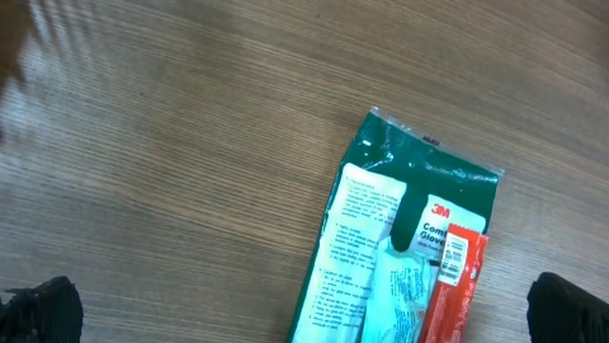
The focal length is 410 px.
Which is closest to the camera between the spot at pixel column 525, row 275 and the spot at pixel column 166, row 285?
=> The spot at pixel column 166, row 285.
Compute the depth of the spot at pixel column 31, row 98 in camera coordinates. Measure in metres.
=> 0.262 m.
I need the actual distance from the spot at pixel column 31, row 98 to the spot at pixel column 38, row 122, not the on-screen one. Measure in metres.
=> 0.016 m.
